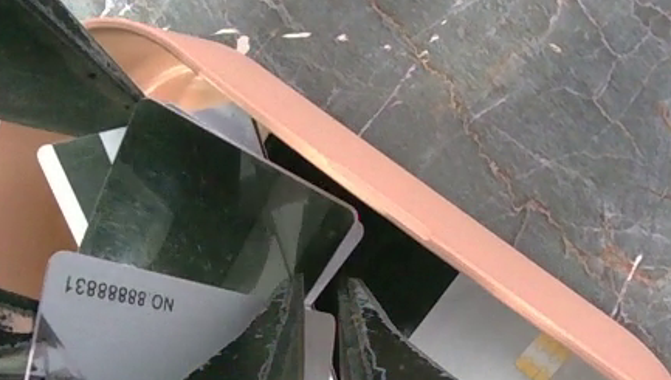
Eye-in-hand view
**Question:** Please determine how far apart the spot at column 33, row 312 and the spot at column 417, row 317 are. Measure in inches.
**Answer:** 3.7

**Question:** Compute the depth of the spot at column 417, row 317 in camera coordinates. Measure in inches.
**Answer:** 6.5

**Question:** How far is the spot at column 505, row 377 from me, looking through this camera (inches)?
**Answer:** 6.2

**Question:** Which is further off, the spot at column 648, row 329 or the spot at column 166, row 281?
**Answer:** spot at column 648, row 329

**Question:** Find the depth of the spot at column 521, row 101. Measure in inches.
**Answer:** 6.4

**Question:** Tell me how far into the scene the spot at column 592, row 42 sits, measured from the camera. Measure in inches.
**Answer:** 6.1

